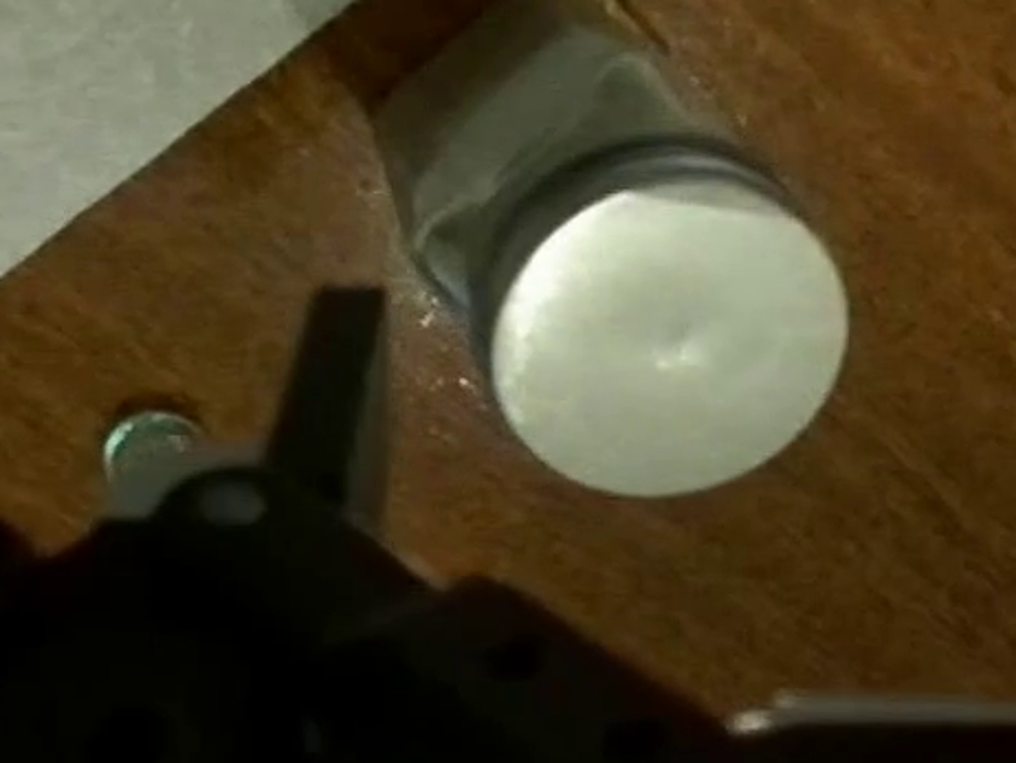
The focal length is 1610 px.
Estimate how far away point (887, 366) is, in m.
0.31
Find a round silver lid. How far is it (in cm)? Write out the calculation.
Location: (667, 322)
Opposite edges: (520, 435), (817, 238)
Size in pixels = √((817 − 520)² + (435 − 238)²) = 356 px
Actual size ≈ 4.1 cm
Depth = focal length × actual size / size in pixels = 1610 × 4.1 / 356 = 18.5 cm
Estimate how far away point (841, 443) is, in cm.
31.2
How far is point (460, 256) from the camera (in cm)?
20.0
